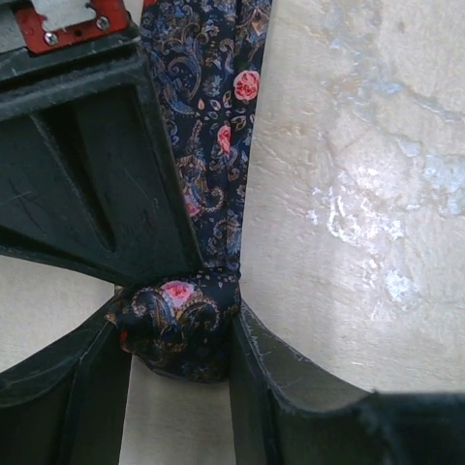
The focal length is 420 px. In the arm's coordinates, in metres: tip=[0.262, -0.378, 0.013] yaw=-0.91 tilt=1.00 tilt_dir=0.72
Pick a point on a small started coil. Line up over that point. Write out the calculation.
Small started coil: at (178, 327)
Where the gripper would land: (180, 303)
Gap right in the image ~ 0.003 m
Gap up in the image ~ -0.006 m
Image right, in the arm's axes = (cos(yaw), sin(yaw)) = (cos(-0.91), sin(-0.91)) = (0.614, -0.790)
Image up, in the arm's axes = (-sin(yaw), cos(yaw)) = (0.790, 0.614)
Move = gap right * image right + gap up * image up = 0.003 * (0.614, -0.790) + (-0.006) * (0.790, 0.614) = (-0.003, -0.006) m
Goal = tip + move = (0.262, -0.378) + (-0.003, -0.006) = (0.259, -0.384) m
Length of the move = sqrt((-0.003)**2 + (-0.006)**2) = 0.007 m
Lined up before the move (within 0.02 m)? 0.007 < 0.02, so yes
